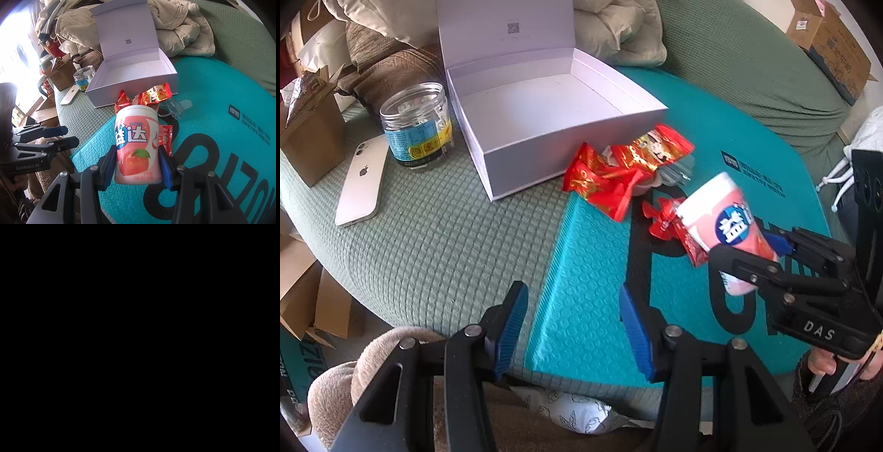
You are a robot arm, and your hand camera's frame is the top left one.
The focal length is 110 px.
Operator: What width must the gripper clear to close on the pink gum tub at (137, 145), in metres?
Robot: 0.042m
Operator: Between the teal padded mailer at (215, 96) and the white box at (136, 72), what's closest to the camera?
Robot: the teal padded mailer
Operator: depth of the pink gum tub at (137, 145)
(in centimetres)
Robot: 9.5cm
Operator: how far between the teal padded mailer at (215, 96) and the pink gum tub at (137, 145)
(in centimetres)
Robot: 25.4cm
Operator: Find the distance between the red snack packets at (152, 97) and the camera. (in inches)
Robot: 7.7in
